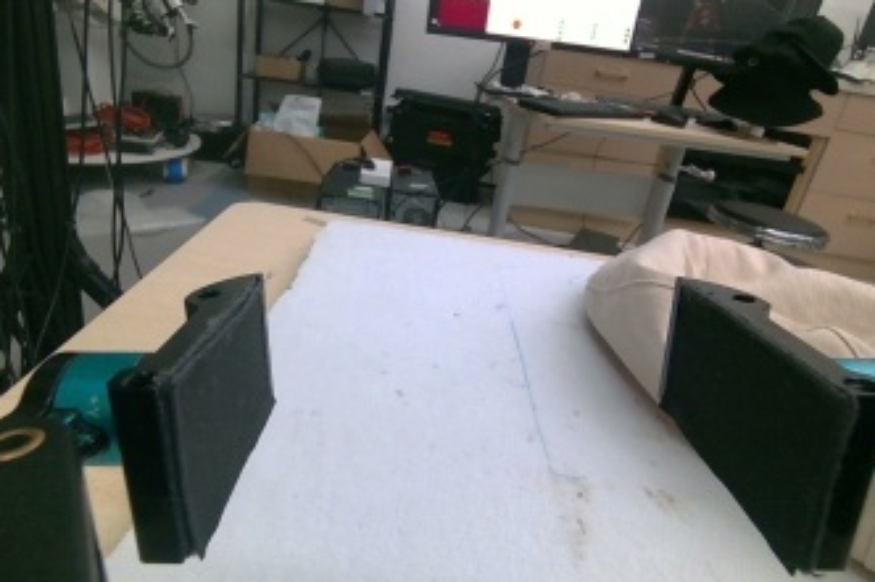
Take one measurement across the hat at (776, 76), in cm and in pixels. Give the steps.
Actual size ≈ 24.6 cm
Edges: (776, 30), (776, 125)
Size in the image = 125 − 30 = 95 px
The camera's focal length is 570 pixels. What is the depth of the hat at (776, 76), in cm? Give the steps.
Distance = focal length × actual size / size in the image = 570 × 24.6 / 95 = 147.6 cm
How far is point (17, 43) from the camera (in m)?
0.94
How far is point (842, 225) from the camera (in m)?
2.67
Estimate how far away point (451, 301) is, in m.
0.35
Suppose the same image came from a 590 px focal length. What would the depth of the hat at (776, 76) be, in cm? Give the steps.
Distance = focal length × actual size / size in the image = 590 × 24.6 / 95 = 152.8 cm
